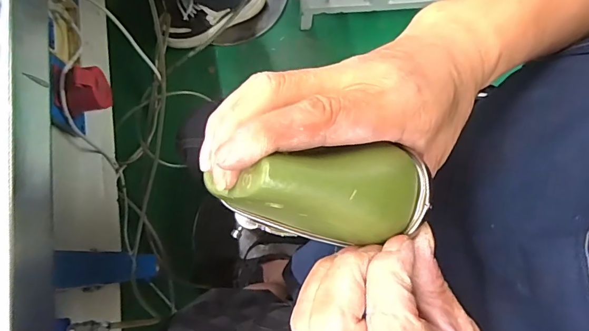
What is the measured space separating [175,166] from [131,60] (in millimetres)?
269

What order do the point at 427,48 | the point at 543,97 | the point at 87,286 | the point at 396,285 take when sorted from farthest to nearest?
the point at 87,286, the point at 543,97, the point at 427,48, the point at 396,285

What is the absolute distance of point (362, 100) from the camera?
180mm

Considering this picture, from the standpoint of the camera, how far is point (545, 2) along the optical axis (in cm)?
24.5

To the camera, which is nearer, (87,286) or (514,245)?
(514,245)

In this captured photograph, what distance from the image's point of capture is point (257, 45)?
1125mm

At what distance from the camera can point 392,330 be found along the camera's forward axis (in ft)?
0.52

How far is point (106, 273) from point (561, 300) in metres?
0.70

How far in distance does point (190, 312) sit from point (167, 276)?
46.5cm

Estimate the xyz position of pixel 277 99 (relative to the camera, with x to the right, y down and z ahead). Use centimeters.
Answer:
(-0.8, -2.9, 18.5)

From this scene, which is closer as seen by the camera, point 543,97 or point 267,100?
point 267,100

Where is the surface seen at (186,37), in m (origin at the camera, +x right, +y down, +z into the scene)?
(-0.278, -0.331, 1.069)

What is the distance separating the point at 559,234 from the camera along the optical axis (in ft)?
0.59

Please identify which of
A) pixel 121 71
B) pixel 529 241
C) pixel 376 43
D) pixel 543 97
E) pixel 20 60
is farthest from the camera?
pixel 376 43

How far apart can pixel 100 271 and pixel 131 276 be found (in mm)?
100

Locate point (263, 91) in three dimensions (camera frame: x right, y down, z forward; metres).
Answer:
(-0.014, -0.033, 0.184)

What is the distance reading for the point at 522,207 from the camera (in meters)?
0.21

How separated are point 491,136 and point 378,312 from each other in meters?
0.17

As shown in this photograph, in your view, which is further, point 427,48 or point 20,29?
point 20,29

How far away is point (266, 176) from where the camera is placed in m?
0.17

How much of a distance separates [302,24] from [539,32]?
2.998ft

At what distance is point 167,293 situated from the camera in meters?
0.96

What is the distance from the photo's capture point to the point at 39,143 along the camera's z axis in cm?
34.9
